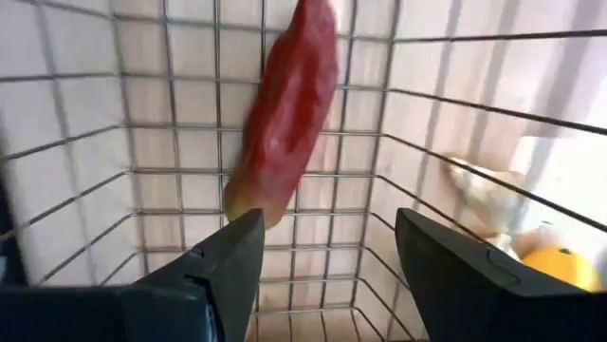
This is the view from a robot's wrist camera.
[request] how far the surface at (28, 108) from the long red pepper @ (289, 105)
Answer in millimetres. No need to be exact. Answer in a sentence.
[reply] The 3D distance between the surface at (28, 108) and the long red pepper @ (289, 105) comes to 142 millimetres.
[request] distance from camera to the long red pepper @ (289, 105)? Answer in millimetres. No need to be exact. Answer in a sentence.
[reply] The long red pepper @ (289, 105) sits 153 millimetres from the camera.
[request] What's the z-distance of the surface at (321, 282) from the camera? Answer in millimetres. No need to be exact. Answer in a sentence.
[reply] The range from the camera to the surface at (321, 282) is 228 millimetres.
[request] The surface at (403, 123) is less than 90 millimetres from camera, true? Return a boolean.
[reply] False
[request] Is the surface at (505, 65) farther from the camera than the surface at (246, 291), or is it the other way around? Answer in a sentence.
[reply] Of the surface at (505, 65) and the surface at (246, 291), the one with the larger depth is the surface at (505, 65).
